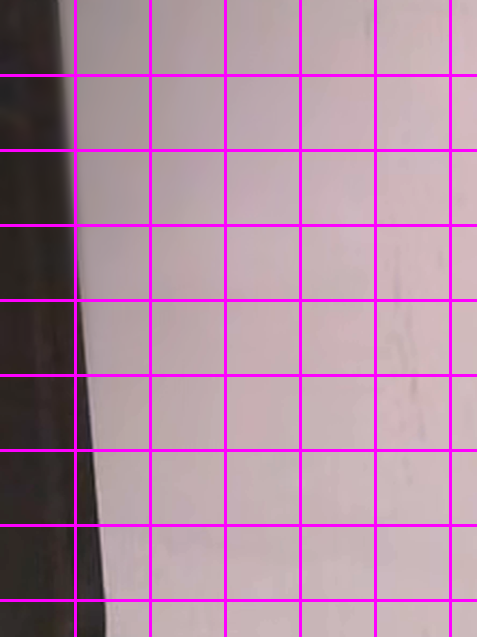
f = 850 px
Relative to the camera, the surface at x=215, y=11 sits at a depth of 74.8 cm.
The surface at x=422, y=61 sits 69.9 cm from the camera.
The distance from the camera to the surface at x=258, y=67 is 74.3 cm.
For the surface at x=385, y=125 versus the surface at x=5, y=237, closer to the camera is the surface at x=5, y=237.
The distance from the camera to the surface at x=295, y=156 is 74.5 cm.
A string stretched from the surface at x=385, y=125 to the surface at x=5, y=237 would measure 40.9 cm.
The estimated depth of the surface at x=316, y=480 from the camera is 78.2 cm.
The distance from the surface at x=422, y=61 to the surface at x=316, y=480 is 38.0 cm.
